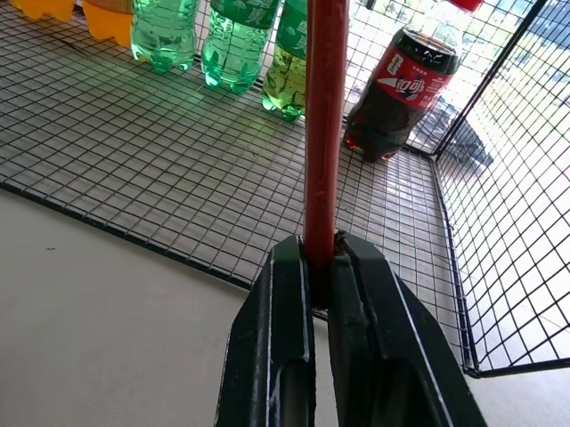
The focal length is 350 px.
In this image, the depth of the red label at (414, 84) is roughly 0.287 m.
